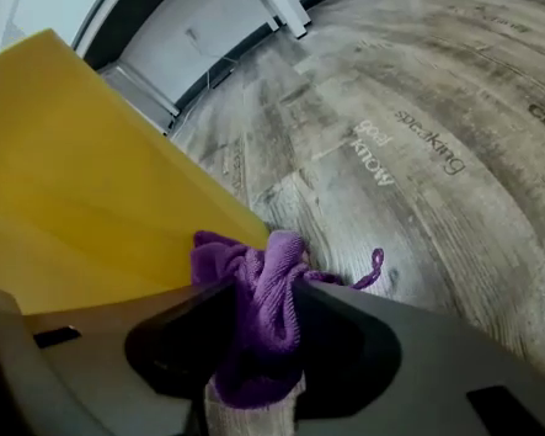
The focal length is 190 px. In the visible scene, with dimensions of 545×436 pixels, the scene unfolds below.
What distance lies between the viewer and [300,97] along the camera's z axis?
0.358 m

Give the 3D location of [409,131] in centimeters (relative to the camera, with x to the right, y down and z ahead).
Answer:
(17.4, -10.3, 18.8)

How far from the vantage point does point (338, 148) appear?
0.245 m

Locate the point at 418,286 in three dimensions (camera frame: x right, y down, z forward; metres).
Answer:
(0.125, 0.062, 0.137)

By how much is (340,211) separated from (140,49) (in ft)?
5.953

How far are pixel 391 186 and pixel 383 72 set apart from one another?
24.5 cm

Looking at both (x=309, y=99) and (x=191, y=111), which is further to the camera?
(x=191, y=111)

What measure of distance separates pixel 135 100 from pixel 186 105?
17.66 inches

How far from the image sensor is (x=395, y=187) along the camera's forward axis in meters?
0.180

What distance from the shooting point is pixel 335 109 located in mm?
280

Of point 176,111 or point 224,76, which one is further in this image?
point 176,111

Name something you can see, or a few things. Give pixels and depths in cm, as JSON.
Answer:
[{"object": "bunched purple cloth", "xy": [262, 297], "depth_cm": 10.1}]

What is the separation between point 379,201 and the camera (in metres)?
0.186

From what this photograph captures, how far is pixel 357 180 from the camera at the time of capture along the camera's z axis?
0.690 feet

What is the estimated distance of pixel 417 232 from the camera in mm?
153

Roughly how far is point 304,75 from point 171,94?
1.487m

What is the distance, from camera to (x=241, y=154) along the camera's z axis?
0.394 m

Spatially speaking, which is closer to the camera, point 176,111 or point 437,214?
point 437,214
